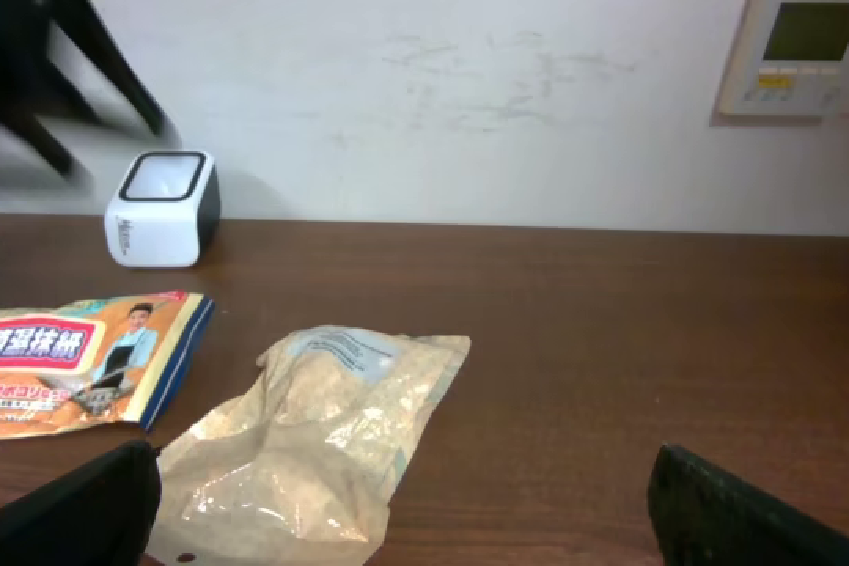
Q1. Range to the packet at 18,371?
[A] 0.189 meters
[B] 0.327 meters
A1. B

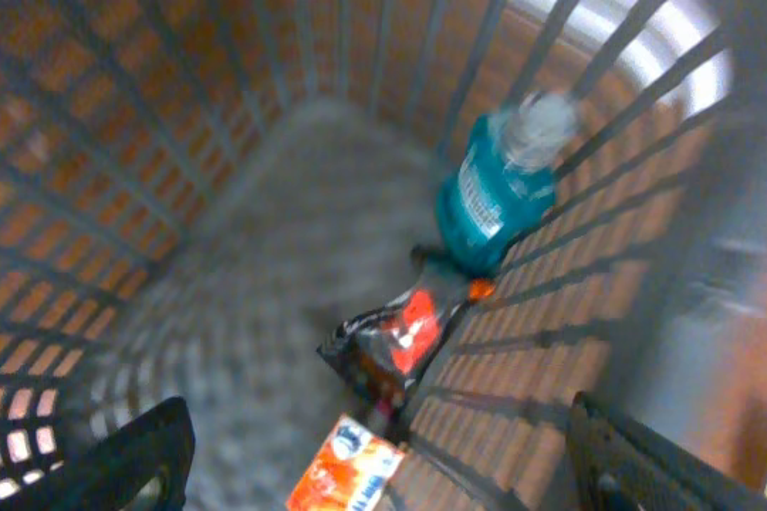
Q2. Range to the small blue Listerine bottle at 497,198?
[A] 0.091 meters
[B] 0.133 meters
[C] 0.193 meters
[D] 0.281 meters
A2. D

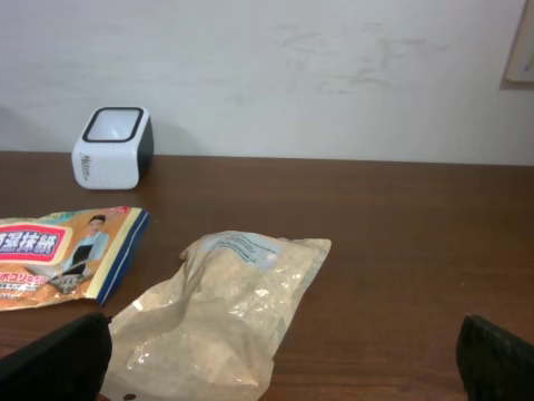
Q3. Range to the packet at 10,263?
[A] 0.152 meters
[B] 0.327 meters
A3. B

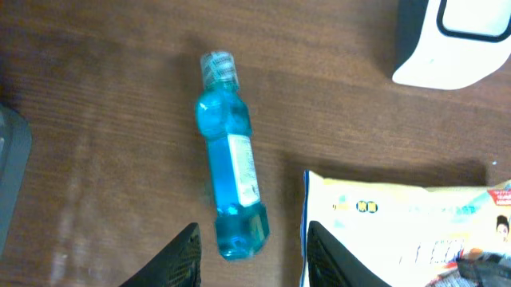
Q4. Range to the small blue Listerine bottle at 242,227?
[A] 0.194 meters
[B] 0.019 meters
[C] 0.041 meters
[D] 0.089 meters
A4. A

